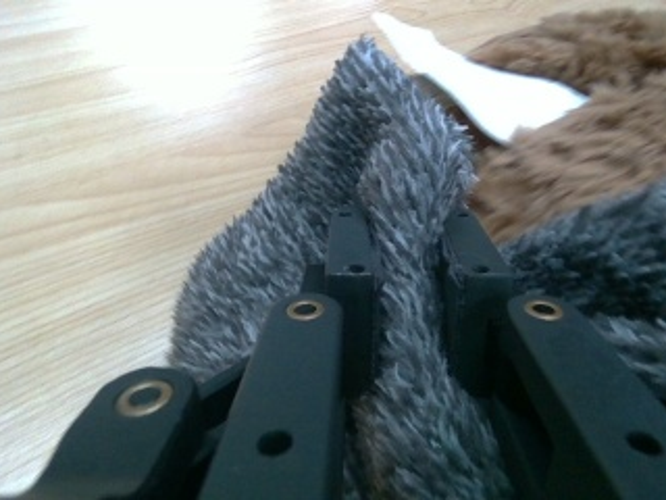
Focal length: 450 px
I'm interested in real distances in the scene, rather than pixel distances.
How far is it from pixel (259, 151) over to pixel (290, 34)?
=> About 9.0 cm
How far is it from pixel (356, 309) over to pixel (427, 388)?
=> About 1.9 cm
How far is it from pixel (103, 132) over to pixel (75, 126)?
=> About 1.2 cm
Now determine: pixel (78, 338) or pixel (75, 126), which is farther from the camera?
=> Pixel (75, 126)
